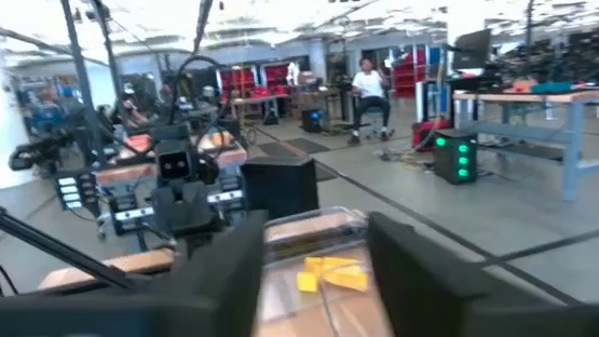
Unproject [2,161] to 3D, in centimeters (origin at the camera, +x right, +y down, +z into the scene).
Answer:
(-385.1, -9.0, 431.7)

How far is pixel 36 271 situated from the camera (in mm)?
2318

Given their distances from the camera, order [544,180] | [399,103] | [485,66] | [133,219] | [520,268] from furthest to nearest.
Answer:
[399,103], [485,66], [544,180], [520,268], [133,219]

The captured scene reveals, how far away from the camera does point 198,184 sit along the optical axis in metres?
0.471

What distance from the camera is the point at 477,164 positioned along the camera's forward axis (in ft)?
10.972

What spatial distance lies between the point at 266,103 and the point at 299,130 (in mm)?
713

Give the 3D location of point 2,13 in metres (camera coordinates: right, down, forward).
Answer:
(-3.545, -1.850, 3.977)

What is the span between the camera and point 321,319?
20.37 inches

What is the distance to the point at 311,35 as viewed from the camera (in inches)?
203.97

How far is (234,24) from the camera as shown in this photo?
5.011m

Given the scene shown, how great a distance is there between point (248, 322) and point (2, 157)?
571.4 centimetres

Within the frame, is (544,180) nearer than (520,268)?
No

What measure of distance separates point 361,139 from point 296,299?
4.873 m

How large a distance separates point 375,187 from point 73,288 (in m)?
3.040

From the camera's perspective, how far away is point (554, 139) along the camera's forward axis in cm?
282.6

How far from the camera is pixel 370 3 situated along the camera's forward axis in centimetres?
506.7

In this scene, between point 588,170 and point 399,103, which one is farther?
point 399,103

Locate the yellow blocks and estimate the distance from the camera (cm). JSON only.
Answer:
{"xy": [335, 271], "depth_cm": 59.2}
